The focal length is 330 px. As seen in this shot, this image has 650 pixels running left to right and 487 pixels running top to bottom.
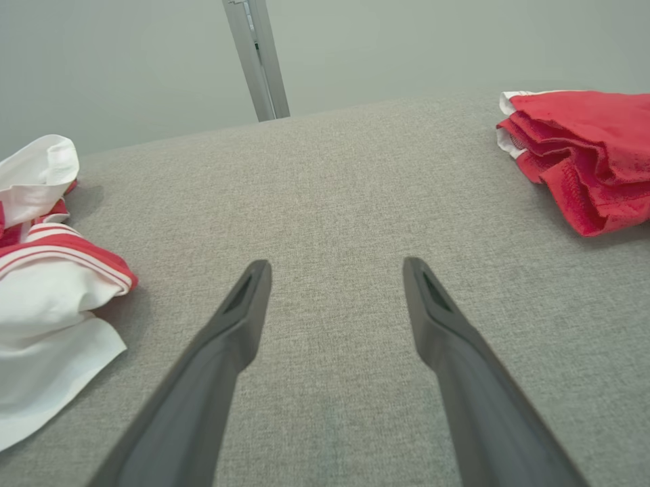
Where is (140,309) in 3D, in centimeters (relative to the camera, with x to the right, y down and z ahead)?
(-10.6, 3.8, 18.9)

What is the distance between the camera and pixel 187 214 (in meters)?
0.250

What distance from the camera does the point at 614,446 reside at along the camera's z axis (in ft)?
0.397

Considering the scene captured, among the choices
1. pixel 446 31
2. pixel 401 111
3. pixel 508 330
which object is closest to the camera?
pixel 508 330

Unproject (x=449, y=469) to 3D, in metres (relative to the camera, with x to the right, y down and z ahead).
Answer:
(0.047, 0.085, 0.124)

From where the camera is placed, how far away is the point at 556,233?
0.635ft

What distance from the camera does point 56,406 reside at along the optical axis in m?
0.156

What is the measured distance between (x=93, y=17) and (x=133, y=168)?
17.54 inches

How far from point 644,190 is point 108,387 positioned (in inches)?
11.50

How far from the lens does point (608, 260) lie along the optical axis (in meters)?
0.177

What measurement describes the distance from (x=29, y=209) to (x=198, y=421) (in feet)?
0.919

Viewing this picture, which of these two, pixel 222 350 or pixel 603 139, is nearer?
pixel 222 350

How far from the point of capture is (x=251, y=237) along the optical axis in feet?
0.725

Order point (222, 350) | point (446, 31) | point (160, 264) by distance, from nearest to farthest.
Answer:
point (222, 350)
point (160, 264)
point (446, 31)

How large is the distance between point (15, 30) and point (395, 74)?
698 mm

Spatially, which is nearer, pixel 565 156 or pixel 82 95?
pixel 565 156

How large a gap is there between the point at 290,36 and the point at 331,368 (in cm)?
63.5

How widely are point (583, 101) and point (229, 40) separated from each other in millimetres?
584

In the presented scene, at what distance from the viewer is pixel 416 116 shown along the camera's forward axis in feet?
1.091

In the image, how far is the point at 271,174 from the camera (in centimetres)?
27.6

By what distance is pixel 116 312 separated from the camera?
190 millimetres

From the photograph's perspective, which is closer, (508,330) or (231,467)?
(231,467)

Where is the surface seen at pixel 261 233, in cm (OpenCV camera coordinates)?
(-4.3, -0.7, 22.3)
